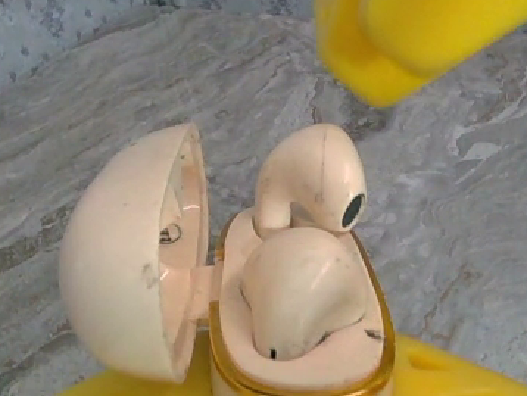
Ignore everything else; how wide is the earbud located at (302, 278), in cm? 1.4 centimetres.
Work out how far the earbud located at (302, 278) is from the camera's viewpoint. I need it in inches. 2.5 inches.
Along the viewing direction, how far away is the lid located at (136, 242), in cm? 6.2 centimetres.
